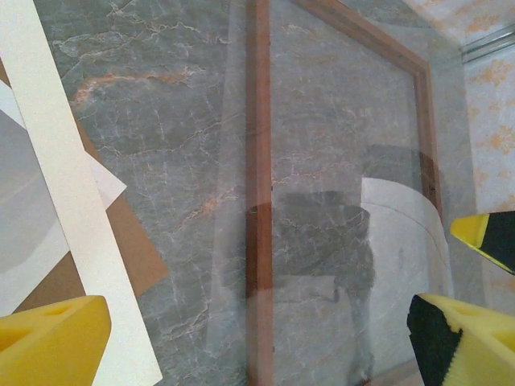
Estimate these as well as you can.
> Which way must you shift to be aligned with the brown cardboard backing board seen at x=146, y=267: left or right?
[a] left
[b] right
[a] left
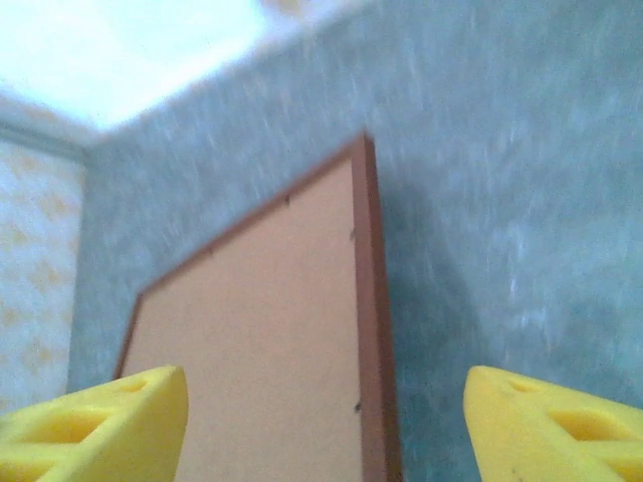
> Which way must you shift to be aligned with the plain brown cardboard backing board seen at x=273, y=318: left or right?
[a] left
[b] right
[a] left
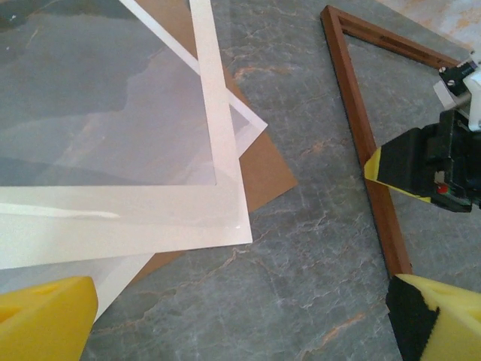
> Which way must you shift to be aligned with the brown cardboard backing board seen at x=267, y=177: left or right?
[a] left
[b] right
[b] right
